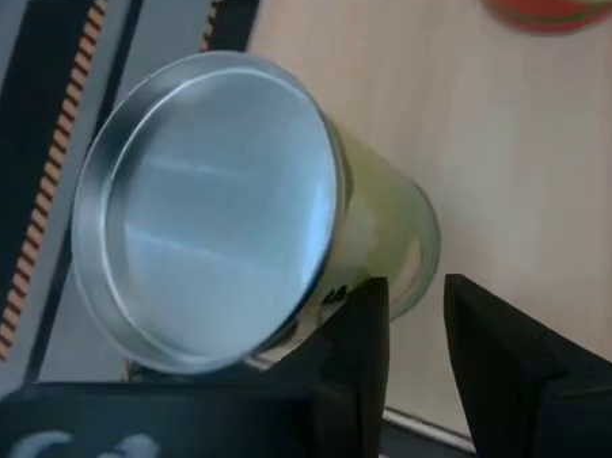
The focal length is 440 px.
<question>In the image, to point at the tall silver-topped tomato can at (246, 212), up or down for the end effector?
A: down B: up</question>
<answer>B</answer>
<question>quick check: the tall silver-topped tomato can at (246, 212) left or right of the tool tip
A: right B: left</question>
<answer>B</answer>
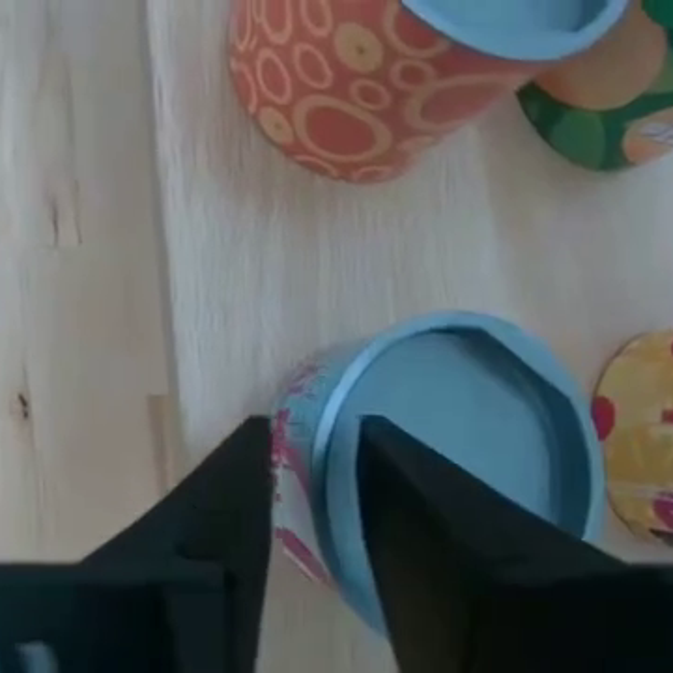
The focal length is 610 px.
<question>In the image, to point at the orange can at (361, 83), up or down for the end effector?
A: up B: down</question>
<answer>A</answer>
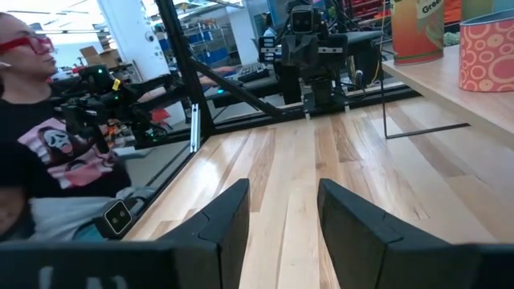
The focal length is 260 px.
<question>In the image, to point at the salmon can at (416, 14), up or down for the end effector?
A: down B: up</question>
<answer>B</answer>
